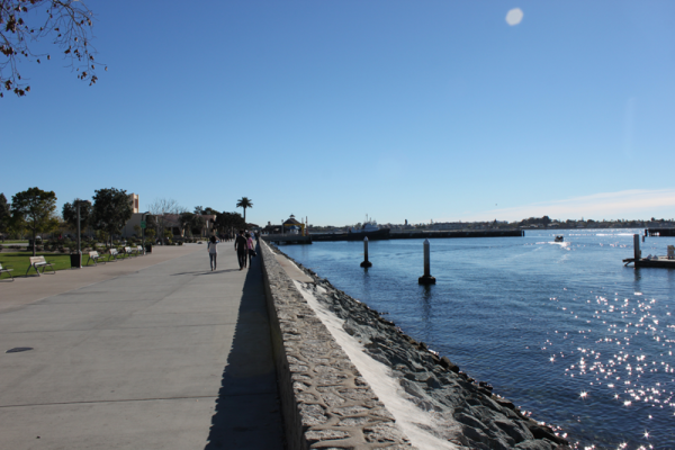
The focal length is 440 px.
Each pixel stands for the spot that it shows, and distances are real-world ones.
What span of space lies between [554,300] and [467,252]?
4513 centimetres

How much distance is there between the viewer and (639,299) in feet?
69.1

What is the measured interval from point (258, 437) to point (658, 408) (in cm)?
825

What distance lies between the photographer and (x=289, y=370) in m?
3.84

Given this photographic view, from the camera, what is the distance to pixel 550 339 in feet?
43.4

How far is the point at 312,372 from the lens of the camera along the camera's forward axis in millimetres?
3814

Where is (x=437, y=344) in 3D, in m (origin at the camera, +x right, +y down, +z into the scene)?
(2.86, 3.44, 12.67)

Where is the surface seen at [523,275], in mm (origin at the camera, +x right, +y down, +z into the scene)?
(13701, 3684, 32469)

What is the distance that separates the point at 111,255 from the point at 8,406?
25207 mm

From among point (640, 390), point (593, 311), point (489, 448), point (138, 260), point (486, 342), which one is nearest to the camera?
point (489, 448)

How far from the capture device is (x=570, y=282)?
89.0ft

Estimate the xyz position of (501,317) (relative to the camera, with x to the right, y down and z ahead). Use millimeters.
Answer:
(6057, 3435, 16328)

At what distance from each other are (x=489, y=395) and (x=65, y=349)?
7.03 metres

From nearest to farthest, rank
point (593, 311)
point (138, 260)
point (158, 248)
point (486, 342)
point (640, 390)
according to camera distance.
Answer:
point (640, 390)
point (486, 342)
point (593, 311)
point (138, 260)
point (158, 248)

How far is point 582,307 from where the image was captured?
1872 centimetres

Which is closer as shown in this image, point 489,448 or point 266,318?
point 489,448

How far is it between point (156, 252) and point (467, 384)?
31.3m

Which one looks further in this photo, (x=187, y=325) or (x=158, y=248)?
(x=158, y=248)

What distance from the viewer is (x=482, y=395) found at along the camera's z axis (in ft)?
25.2

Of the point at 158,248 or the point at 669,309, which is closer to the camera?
the point at 669,309

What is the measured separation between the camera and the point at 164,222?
7931 cm

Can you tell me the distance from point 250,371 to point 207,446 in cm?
185

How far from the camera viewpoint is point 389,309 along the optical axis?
18812 mm
